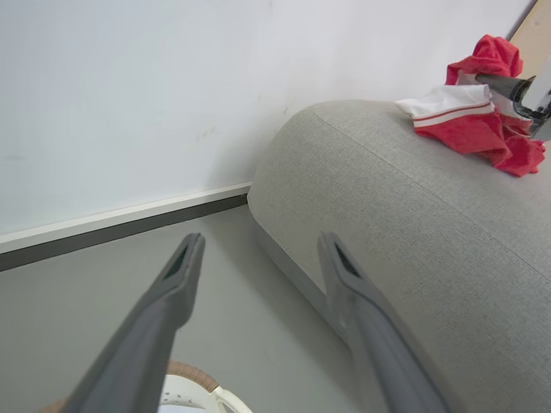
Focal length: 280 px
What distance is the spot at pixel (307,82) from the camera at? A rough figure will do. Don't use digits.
sixty-two centimetres
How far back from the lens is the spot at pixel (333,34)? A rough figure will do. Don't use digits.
fifty-eight centimetres
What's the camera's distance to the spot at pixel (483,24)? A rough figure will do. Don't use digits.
one hundred two centimetres
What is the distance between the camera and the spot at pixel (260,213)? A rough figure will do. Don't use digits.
fifty-three centimetres
